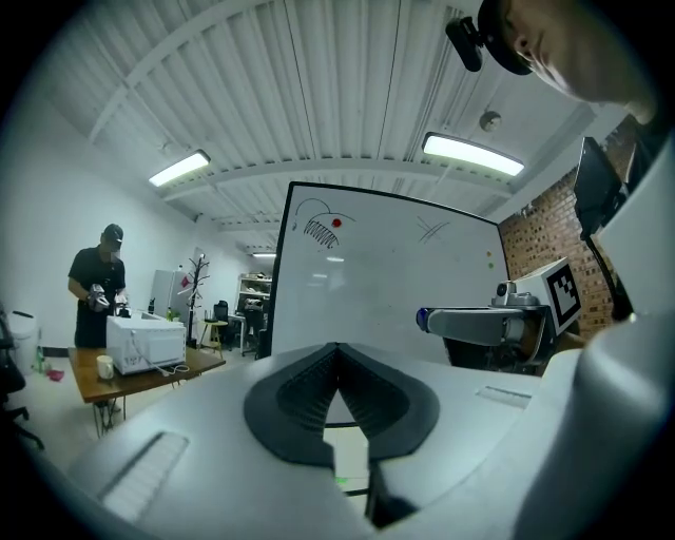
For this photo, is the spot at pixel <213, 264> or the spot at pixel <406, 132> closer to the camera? spot at pixel <406, 132>
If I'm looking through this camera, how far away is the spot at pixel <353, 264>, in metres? 0.55
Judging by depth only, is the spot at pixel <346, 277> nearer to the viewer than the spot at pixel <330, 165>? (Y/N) Y
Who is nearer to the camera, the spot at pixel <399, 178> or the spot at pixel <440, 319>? spot at pixel <440, 319>
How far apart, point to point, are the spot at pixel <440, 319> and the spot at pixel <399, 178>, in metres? 2.32
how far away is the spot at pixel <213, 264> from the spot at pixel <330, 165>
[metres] 3.23
